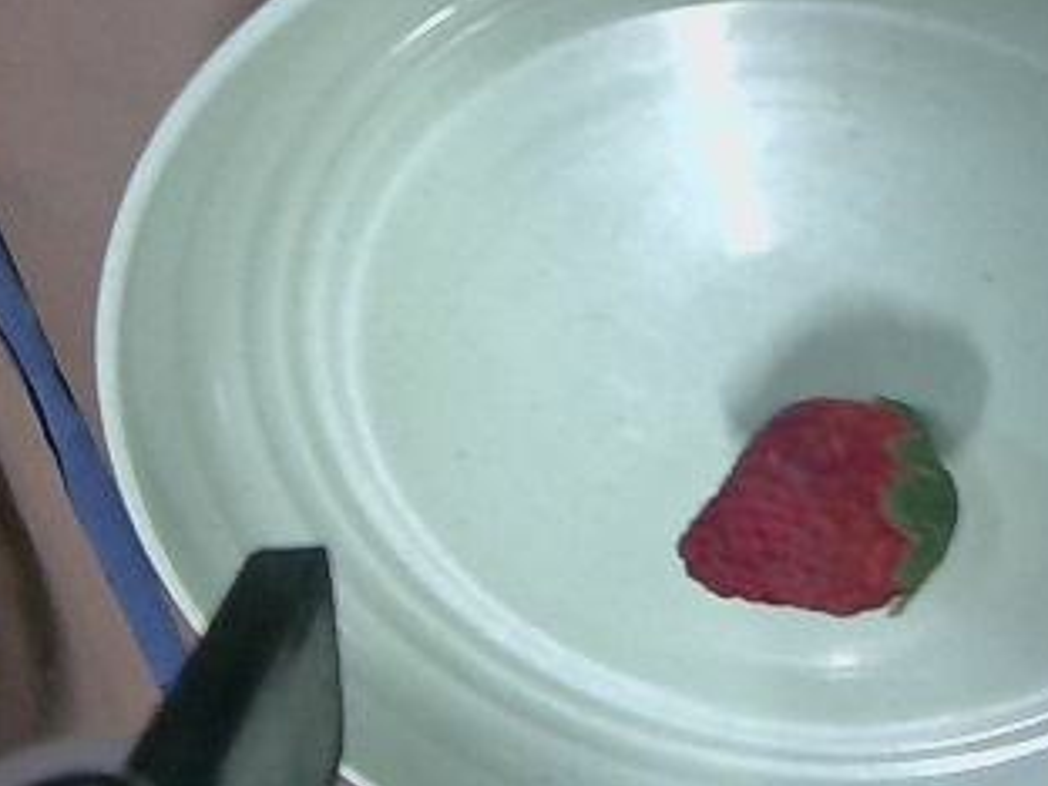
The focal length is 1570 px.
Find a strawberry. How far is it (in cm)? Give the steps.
Location: (834, 512)
Edge pixels: (709, 499), (953, 511)
Apparent size = sqrt((953 - 709)**2 + (511 - 499)**2) = 244 px
Real size ~ 3.4 cm
Distance from the camera = focal length * real size / apparent size = 1570 * 3.4 / 244 = 21.9 cm
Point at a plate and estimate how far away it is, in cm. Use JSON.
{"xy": [639, 149], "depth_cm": 21.0}
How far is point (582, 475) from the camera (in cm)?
24.5
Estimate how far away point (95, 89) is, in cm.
22.7
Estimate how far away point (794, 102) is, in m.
0.20
